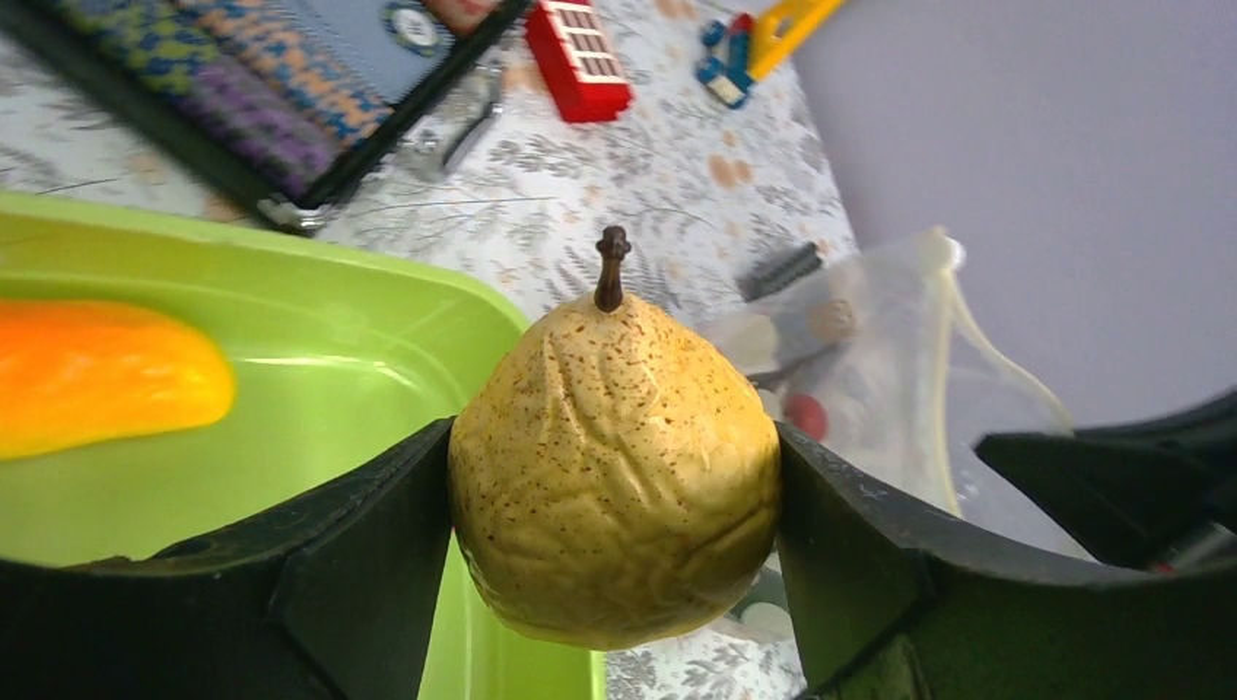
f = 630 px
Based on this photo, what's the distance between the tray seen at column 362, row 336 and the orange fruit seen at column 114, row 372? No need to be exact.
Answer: About 111 mm
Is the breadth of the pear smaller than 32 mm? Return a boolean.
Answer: False
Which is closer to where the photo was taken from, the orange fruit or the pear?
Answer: The pear
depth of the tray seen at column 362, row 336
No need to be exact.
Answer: About 328 mm
